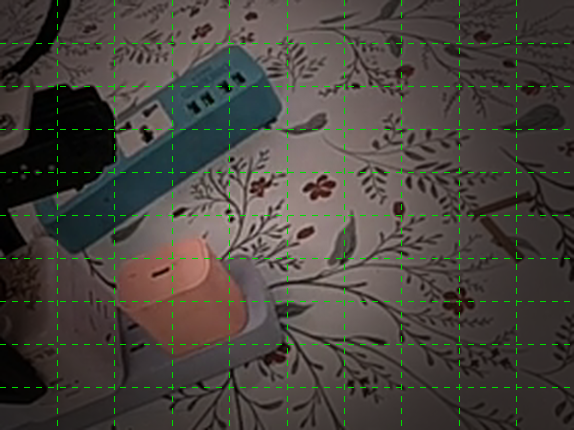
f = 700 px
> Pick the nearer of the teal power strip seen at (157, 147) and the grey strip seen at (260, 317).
the grey strip
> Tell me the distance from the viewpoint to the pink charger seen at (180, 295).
27.4 cm
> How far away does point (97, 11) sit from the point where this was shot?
59.2 cm
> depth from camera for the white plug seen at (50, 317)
26.9 cm
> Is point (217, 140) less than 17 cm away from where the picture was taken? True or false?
false
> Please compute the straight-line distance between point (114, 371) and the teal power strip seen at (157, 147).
14.5 cm
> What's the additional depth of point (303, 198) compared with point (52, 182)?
14.7 cm
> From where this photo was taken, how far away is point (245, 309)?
30.4 cm
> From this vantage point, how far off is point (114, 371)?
29.8 cm
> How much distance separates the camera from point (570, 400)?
26.1 cm
